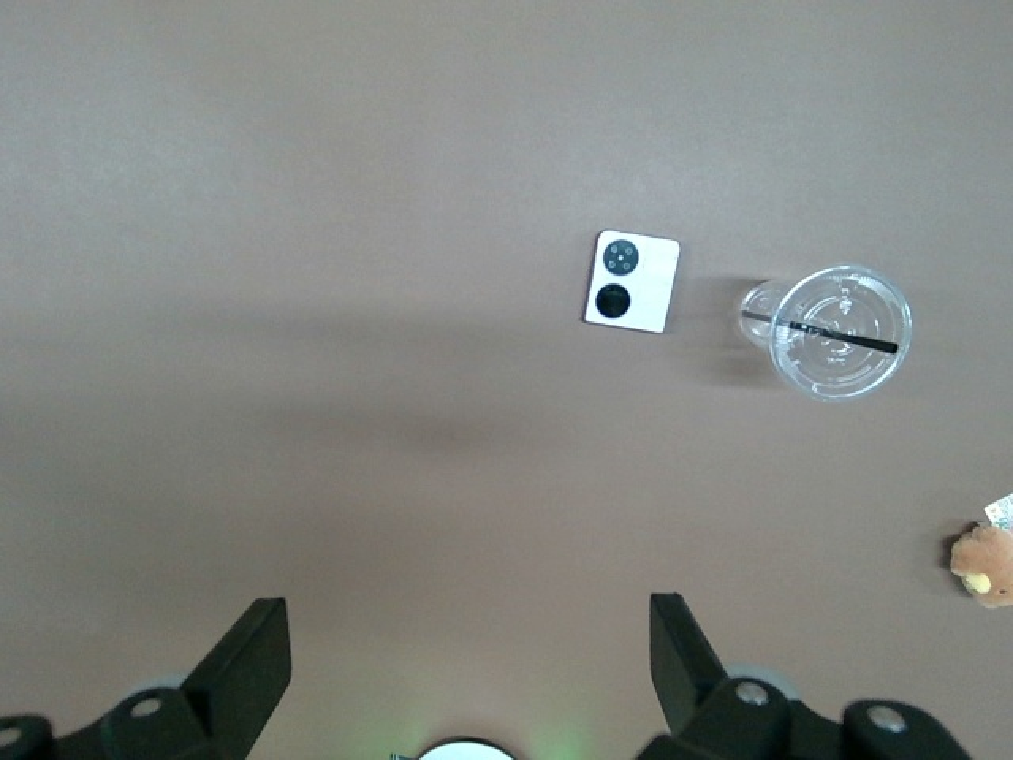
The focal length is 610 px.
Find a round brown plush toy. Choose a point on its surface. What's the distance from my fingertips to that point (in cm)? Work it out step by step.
Where the fingertips would meet: pixel (470, 605), depth ≈ 16.4 cm
Round brown plush toy: pixel (983, 553), depth ≈ 58.0 cm
Forward = object depth - fingertip depth = 58.0 - 16.4 = 41.6 cm
Right of the fingertips ≈ 46.3 cm
Down from the fingertips ≈ 10.4 cm
Distance = √(forward² + right² + down²) = √(41.6² + 46.3² + 10.4²) = 63.1 cm
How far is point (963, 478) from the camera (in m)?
0.587
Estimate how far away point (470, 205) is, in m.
0.565
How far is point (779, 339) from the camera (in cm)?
45.3
